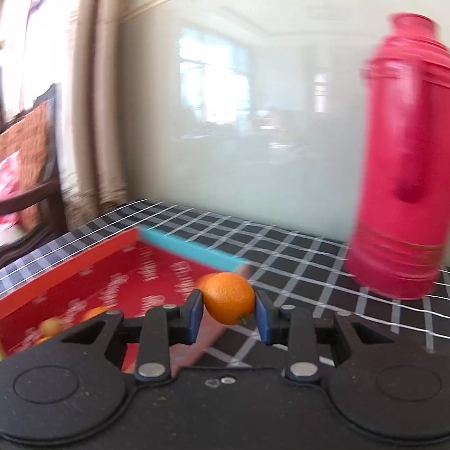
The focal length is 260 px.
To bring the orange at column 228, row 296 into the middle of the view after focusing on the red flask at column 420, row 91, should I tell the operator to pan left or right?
Left
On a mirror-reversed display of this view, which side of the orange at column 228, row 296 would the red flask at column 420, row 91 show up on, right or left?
Left
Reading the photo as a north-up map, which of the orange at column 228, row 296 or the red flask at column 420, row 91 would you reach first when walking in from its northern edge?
The red flask
